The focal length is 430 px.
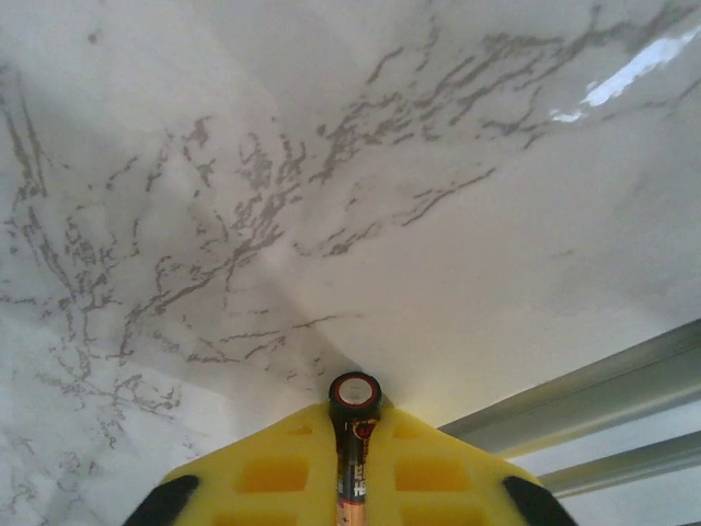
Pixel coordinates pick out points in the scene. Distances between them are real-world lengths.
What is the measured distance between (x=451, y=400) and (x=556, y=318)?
2.7cm

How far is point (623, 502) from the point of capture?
9.3 cm

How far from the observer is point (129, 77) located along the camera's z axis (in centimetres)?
6.0

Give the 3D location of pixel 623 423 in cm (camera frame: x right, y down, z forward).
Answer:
(5.2, 3.0, 8.1)

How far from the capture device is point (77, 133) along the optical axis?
6.7 centimetres

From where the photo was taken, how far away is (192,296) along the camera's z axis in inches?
3.22

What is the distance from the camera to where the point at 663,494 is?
0.294ft

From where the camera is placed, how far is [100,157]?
0.068 m

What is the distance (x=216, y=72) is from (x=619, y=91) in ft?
0.167

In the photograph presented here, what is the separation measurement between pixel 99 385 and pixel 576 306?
10.6 centimetres

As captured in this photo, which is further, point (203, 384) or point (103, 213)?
point (203, 384)

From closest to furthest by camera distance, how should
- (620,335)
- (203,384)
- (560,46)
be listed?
(560,46) → (620,335) → (203,384)

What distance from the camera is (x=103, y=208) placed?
0.074 meters

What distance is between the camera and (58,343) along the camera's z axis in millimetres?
98

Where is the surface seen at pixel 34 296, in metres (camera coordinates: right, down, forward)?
(-0.067, 0.006, 0.090)

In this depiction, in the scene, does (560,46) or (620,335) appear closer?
(560,46)

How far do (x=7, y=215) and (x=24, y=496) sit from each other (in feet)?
0.414

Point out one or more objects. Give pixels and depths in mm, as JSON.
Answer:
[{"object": "battery", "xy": [355, 395], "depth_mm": 83}]
